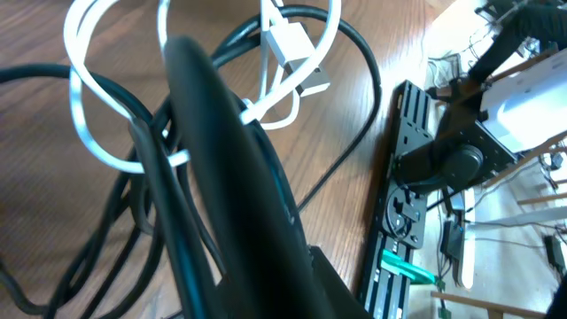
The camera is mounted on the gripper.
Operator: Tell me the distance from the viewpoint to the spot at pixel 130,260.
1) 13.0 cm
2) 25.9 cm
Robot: 2)
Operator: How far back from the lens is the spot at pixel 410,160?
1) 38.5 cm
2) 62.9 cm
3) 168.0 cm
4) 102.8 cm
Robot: 1)
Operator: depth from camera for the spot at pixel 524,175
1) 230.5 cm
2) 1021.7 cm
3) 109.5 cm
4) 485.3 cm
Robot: 1)
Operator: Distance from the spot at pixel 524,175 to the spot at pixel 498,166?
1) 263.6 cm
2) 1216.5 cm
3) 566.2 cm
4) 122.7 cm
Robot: 1)
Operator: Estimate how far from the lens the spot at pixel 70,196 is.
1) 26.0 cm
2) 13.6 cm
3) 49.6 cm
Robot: 1)
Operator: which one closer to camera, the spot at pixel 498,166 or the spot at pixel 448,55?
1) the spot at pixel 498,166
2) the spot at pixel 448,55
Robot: 1)
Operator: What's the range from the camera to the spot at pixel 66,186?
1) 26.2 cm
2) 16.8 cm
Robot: 1)
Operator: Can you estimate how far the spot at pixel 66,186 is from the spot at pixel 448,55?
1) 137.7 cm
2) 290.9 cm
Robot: 2)
